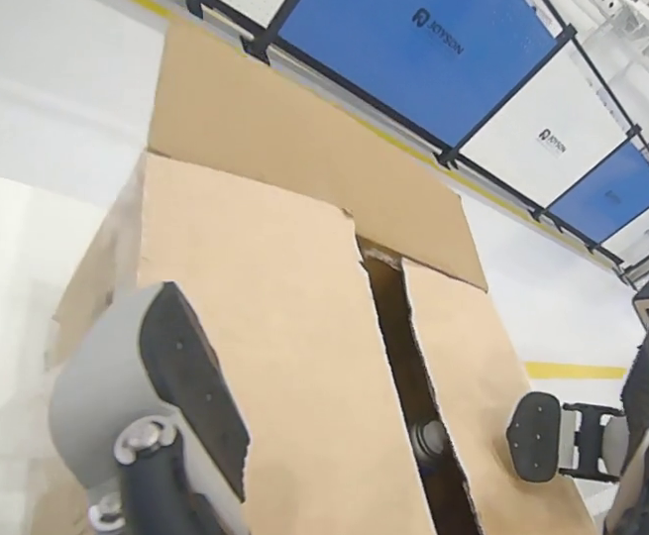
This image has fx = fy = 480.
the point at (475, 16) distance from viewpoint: 2.5 m.
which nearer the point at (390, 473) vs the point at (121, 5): The point at (390, 473).
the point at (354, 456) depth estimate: 0.2 m.
